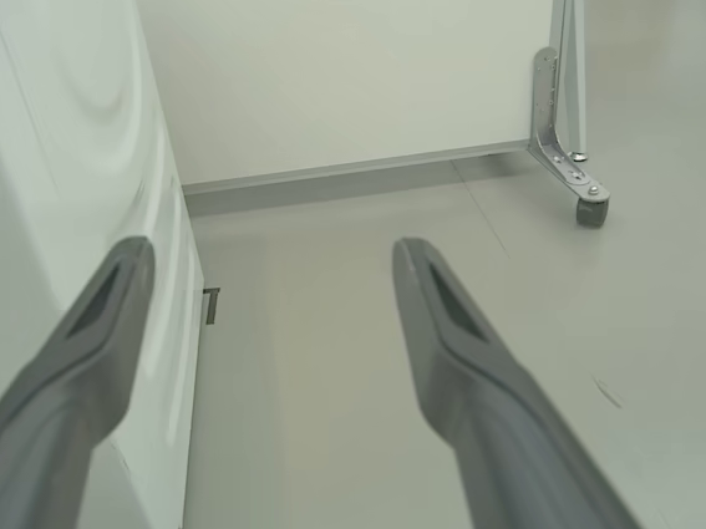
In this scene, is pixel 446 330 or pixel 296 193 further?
pixel 296 193

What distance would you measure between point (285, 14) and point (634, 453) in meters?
0.683

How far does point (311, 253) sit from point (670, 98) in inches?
33.40

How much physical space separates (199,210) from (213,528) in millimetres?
661

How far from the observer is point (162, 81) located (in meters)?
0.873

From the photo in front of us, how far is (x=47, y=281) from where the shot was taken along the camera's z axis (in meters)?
0.326

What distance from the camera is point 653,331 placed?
760 millimetres

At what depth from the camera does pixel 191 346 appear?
0.707 metres

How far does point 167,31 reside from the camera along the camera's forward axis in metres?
0.838

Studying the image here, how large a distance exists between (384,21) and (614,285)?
18.62 inches

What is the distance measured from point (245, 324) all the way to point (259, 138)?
310mm

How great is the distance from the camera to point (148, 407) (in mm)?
482

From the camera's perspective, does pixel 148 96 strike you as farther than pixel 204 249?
No

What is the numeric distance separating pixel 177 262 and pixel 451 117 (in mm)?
520

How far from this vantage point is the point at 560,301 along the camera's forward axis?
2.676 feet

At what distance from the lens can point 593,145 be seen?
3.890 ft

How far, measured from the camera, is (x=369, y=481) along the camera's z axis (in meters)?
0.605

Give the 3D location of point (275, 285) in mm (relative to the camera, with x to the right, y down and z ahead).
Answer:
(-117, 31, 886)

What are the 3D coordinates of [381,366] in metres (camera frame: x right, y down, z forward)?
(0.028, 0.119, 0.735)

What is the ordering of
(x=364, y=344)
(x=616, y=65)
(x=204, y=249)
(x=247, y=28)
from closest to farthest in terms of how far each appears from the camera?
(x=364, y=344)
(x=247, y=28)
(x=204, y=249)
(x=616, y=65)

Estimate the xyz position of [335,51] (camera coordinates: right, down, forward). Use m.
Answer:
(-0.031, -0.314, 0.902)

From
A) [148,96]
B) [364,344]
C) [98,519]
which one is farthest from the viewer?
[364,344]

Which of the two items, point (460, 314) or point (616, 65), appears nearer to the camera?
point (460, 314)
